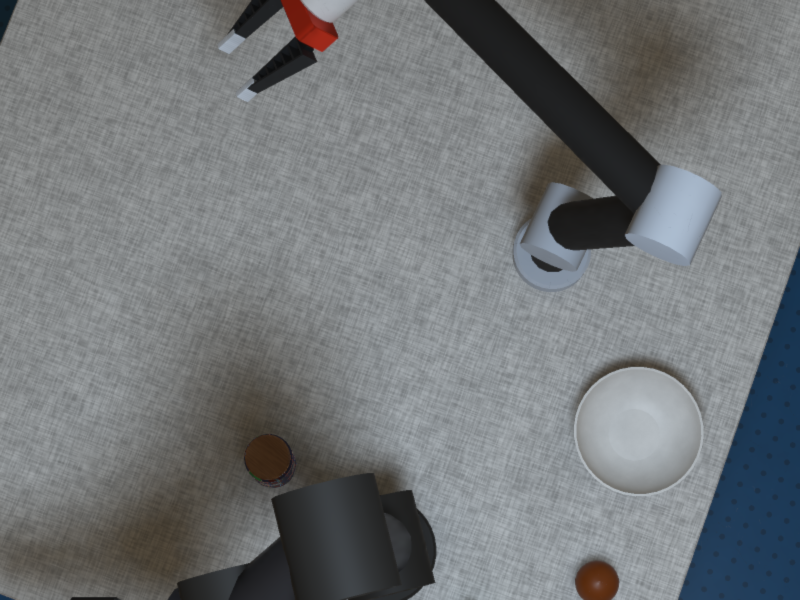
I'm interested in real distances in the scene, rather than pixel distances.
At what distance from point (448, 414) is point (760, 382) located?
3.019 ft

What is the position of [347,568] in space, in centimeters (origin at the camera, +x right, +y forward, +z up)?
(-5.2, 215.7, -26.8)

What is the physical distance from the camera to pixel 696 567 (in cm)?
354.6

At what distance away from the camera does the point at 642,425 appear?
2838mm

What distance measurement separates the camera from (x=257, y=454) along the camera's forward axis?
2697 mm

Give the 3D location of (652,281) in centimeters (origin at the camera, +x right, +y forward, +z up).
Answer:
(33.5, 287.1, 2.5)

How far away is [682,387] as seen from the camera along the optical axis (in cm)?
279.5

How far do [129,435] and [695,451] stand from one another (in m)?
0.738

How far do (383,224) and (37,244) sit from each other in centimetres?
46.0

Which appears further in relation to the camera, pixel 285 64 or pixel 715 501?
pixel 715 501

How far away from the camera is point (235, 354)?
9.362ft

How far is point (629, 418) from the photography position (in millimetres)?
2839

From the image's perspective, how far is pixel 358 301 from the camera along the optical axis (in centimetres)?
286.5

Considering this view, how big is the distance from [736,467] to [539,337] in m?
0.834

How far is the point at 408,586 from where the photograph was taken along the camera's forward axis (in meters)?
2.609

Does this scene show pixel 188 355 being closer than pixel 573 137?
No

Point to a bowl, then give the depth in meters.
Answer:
(638, 431), 2.837 meters

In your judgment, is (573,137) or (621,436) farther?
(621,436)
